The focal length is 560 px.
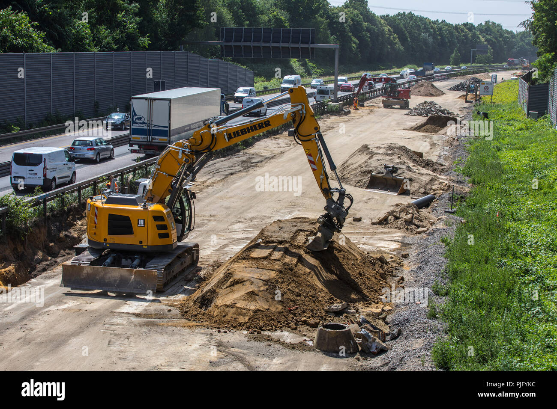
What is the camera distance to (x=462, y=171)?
30.7 meters

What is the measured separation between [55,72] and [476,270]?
39369 millimetres

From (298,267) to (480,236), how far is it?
22.0 feet

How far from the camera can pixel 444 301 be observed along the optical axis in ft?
46.8

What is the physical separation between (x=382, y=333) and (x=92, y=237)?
9.10 m

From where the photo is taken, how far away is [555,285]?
14.2 m

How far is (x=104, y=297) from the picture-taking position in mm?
15922

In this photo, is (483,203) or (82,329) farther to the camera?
(483,203)

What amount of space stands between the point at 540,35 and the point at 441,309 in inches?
2179

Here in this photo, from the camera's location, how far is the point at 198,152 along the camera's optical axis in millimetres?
16781

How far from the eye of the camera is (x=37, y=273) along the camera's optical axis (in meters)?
18.1

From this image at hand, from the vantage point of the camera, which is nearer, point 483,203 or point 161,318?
point 161,318

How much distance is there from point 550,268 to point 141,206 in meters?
11.6

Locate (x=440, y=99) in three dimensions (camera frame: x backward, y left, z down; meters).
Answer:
(-74.44, -21.46, -13.87)

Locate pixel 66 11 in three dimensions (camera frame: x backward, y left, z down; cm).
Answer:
(-5278, 1992, -1816)

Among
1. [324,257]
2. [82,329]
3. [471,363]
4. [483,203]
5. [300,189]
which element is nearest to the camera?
[471,363]

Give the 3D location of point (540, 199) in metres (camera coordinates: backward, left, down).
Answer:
(-21.95, -10.23, -0.21)

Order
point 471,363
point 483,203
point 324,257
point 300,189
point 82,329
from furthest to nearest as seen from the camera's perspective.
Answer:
1. point 300,189
2. point 483,203
3. point 324,257
4. point 82,329
5. point 471,363

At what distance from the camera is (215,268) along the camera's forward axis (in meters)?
18.5

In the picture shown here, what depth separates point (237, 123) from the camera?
1808 cm

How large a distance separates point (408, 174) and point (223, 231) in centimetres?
1173

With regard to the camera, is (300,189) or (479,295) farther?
(300,189)

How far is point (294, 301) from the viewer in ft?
47.9
